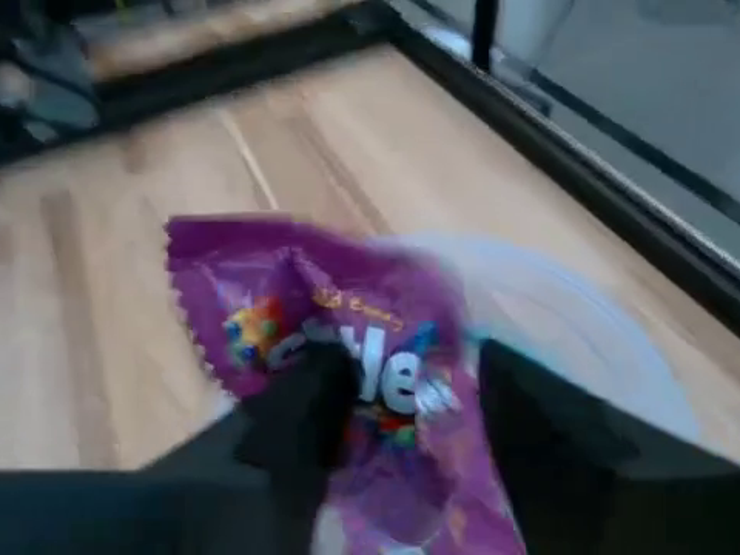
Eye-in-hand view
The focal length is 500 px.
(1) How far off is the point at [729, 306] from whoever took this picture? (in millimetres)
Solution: Approximately 272 millimetres
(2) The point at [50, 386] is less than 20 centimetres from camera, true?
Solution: Nope
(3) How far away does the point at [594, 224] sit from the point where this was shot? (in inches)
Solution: Approximately 12.9 inches
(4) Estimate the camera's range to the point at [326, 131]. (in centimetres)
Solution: Approximately 41.5 centimetres
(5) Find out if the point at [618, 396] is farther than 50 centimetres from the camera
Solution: Nope
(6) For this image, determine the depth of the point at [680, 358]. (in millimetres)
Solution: Approximately 265 millimetres
